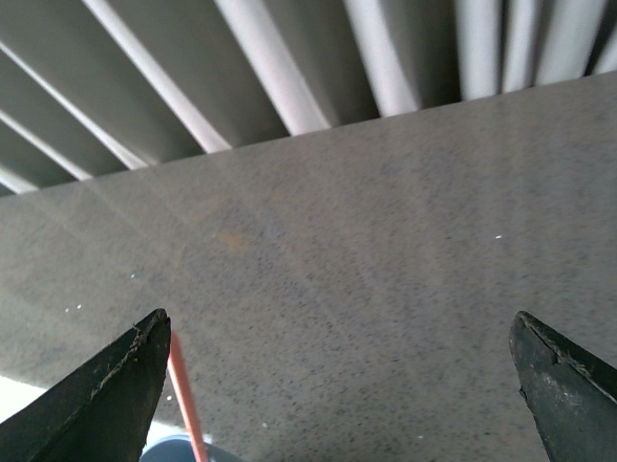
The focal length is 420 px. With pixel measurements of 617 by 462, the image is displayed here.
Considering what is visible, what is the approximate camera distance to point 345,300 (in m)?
0.42

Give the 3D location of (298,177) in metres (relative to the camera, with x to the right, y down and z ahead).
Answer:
(-0.013, -0.070, 0.550)

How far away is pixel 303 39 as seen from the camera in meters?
0.48

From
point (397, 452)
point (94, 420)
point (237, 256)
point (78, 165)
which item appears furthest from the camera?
point (78, 165)

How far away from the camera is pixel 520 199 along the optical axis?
0.42m

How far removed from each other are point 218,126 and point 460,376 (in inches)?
17.53

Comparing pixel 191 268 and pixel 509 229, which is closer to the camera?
pixel 509 229

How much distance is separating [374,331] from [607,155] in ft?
0.95

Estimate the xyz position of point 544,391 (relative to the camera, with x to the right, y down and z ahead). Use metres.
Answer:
(0.049, 0.033, 0.087)

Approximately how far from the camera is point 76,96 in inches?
21.97

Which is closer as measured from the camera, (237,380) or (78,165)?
(237,380)

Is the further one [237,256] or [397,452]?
[237,256]

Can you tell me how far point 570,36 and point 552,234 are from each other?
210mm

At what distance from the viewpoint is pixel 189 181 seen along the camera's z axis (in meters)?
0.63

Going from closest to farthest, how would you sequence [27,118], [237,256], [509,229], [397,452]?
1. [397,452]
2. [509,229]
3. [237,256]
4. [27,118]

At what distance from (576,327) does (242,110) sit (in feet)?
1.53

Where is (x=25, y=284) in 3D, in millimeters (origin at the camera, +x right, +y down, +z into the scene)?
(-434, 82, 631)

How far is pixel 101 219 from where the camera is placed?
659 millimetres

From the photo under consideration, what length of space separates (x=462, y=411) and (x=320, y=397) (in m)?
0.12

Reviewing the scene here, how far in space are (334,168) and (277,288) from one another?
177mm

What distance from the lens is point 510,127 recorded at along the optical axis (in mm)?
474

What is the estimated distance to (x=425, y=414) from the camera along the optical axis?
1.094 ft

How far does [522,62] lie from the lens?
45.0 cm
